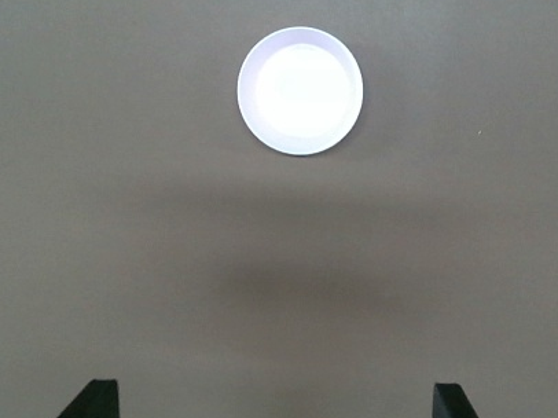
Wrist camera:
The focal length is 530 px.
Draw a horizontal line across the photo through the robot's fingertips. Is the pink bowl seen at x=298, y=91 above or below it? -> above
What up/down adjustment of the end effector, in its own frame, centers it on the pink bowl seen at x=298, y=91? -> 0.130 meters up
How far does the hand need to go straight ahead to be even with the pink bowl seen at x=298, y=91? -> 0.389 meters
